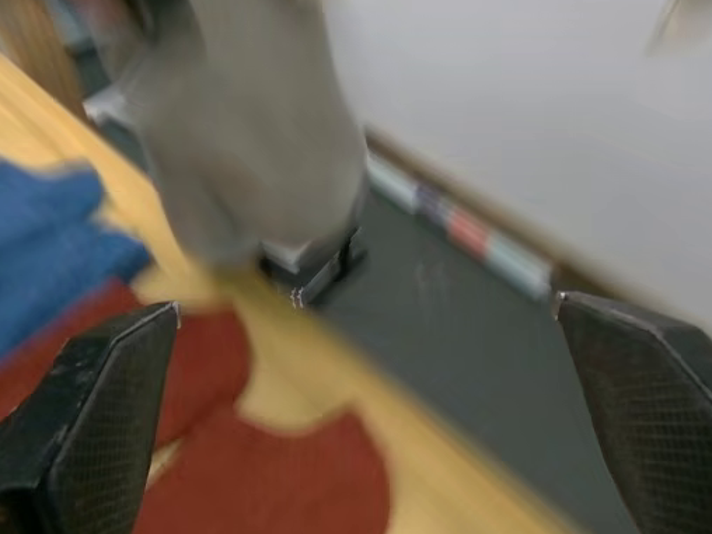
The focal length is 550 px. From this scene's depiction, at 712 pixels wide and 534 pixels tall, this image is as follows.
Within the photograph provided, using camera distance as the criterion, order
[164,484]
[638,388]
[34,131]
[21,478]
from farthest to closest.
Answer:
[34,131]
[164,484]
[638,388]
[21,478]

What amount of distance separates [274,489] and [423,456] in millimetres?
80

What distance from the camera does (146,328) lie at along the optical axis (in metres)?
0.086

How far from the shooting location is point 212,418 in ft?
0.960

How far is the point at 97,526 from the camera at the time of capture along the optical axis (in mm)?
66

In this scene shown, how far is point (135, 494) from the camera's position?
0.262ft

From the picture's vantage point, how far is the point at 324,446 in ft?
0.954

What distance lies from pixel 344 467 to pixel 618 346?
222 millimetres

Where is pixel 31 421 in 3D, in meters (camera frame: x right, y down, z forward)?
(-0.038, 0.018, 0.062)

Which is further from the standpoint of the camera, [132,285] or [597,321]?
[132,285]

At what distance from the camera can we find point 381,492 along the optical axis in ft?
0.909

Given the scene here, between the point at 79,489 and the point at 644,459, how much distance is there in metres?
0.075

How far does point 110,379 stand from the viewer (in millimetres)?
71

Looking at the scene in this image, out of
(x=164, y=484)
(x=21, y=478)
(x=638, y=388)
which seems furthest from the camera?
(x=164, y=484)

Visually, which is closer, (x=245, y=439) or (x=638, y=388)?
(x=638, y=388)

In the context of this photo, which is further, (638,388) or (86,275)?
(86,275)

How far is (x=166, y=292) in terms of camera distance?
34.2 cm

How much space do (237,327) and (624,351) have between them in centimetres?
27.1

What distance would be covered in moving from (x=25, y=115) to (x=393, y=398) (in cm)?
39.5

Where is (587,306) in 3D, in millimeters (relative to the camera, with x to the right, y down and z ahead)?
(40, 7, 97)

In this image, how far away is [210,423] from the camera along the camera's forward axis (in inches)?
11.42

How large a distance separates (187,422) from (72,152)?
26.2 cm

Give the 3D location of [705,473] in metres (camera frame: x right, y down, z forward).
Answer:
(0.041, 0.024, 0.067)
